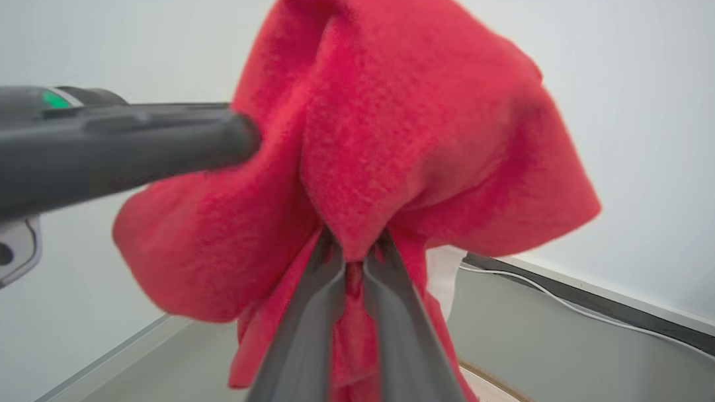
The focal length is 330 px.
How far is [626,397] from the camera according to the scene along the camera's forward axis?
20.02 inches

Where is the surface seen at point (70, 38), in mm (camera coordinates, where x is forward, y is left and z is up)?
(420, 398, 227)

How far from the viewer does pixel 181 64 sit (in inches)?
20.87

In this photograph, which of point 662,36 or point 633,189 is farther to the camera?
point 633,189

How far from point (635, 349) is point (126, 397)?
0.872m

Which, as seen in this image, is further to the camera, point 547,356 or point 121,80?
point 547,356

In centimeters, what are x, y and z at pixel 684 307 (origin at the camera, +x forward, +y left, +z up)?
(52.2, -52.0, -17.0)

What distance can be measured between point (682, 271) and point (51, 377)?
3.347 ft

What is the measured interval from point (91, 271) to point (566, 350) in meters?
0.821

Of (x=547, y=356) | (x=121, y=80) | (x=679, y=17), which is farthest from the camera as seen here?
(x=547, y=356)

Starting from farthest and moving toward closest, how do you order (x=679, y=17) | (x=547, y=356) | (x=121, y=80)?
(x=547, y=356)
(x=121, y=80)
(x=679, y=17)

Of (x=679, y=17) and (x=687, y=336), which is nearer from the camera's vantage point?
(x=679, y=17)

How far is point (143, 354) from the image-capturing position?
1.936 ft

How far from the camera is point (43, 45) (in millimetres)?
382

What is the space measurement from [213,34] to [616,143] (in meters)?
0.670

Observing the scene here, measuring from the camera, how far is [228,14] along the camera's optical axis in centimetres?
55.9

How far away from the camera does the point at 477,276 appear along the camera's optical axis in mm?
780

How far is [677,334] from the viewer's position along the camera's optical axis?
542 mm

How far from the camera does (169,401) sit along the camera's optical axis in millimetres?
502

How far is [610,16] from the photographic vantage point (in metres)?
0.441

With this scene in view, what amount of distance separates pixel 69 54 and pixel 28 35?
0.062 metres

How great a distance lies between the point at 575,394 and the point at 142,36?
2.883ft

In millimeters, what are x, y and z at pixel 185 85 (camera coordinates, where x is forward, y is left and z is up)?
(545, 295, 199)
